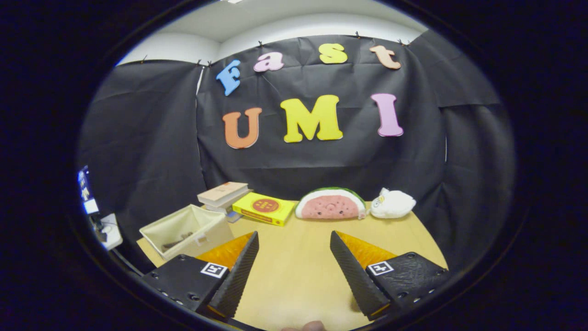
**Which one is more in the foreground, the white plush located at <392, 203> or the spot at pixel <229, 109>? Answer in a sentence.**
That would be the white plush located at <392, 203>.

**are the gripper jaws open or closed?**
The jaws are open with nothing between them.

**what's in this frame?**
A fisheye view of a two-jaw gripper over a light wooden table with a bin, a yellow box, a watermelon plush and a white plush-like item, in front of a black curtain with colorful letters spelling "Fast UMI".

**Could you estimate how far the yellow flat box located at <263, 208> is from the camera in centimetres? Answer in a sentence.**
The yellow flat box located at <263, 208> sits about 63.4cm away.

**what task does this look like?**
Probably tabletop pick-and-place

